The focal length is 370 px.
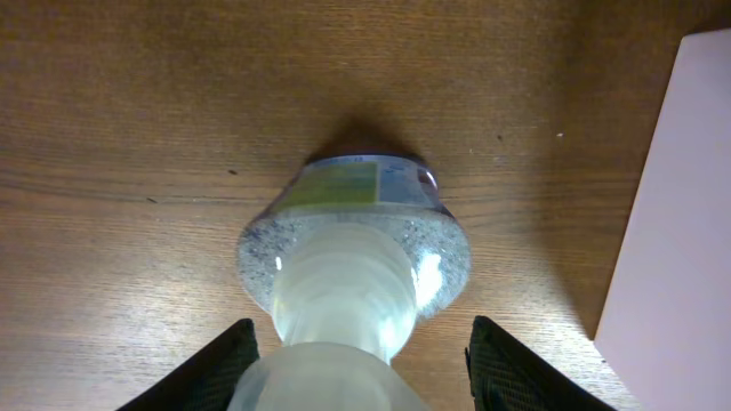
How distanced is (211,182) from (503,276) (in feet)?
0.626

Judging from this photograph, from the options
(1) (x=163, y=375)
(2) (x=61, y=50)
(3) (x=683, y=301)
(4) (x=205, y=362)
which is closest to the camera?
(4) (x=205, y=362)

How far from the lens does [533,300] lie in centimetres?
23.9

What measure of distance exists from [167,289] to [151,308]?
2.2 cm

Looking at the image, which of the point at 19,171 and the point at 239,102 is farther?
the point at 19,171

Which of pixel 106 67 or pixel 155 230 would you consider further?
pixel 155 230

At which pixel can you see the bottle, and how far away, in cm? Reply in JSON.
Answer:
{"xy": [355, 247], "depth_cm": 12.2}

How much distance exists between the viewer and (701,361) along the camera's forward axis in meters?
0.162

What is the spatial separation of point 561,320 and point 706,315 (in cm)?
8.9

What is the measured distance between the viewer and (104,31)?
20.1 centimetres

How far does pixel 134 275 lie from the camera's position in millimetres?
251

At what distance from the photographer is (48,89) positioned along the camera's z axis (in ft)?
0.699

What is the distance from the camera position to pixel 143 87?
21.0 cm

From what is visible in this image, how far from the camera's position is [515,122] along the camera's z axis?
20.4 cm

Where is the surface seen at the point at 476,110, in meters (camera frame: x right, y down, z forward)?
(0.061, -0.053, 0.203)

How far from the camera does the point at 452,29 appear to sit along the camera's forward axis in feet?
0.627

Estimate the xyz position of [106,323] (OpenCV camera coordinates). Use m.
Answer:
(-0.188, 0.085, 0.266)

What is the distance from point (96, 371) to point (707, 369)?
0.380 meters
